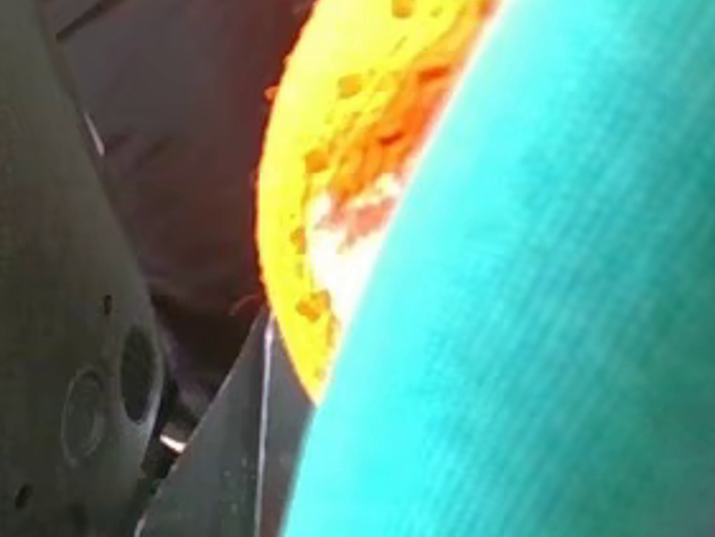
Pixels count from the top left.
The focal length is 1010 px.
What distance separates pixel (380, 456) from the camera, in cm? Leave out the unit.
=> 5.9
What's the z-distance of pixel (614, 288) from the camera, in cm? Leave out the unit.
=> 5.3
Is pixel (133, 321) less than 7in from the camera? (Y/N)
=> N
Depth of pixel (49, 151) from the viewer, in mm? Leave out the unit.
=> 207
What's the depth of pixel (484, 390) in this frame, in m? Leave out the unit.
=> 0.056
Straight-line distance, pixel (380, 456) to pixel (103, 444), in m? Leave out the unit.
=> 0.179
